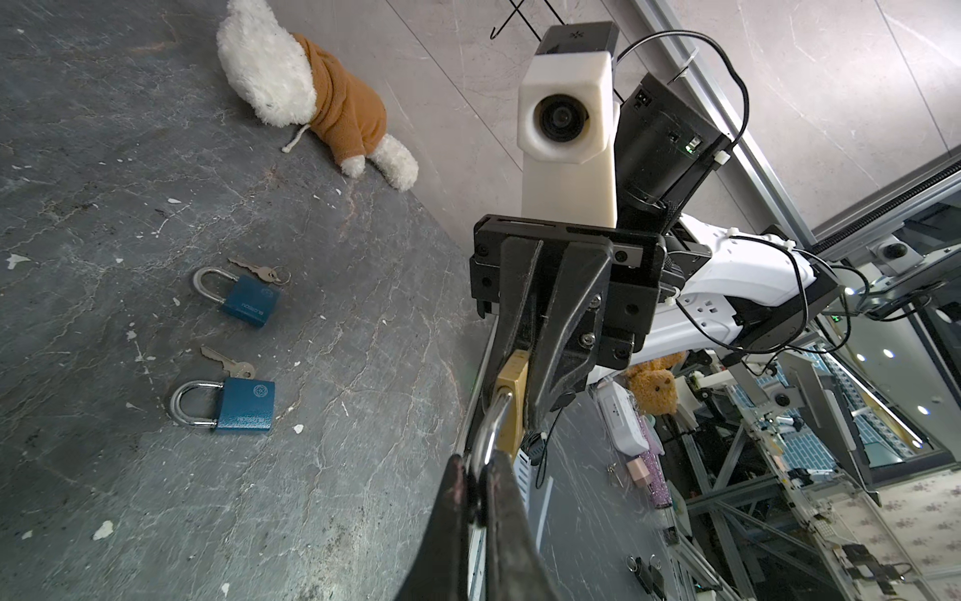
1. Which way is the padlock @ (248,303) from the fingertips, left or right, and how far? A rough figure will do. Spell it out.
left by twenty centimetres
2. Camera-to-padlock @ (248,303) range? A rough figure will do. Spell it out.
twenty-nine centimetres
3. Teleop check — nudging the hand 21 centimetres forward, would it still be short of the key @ (238,368)?
nope
4. lateral offset of the key @ (238,368) from the gripper fingers? A rough figure will do. Spell it out.
left by nineteen centimetres
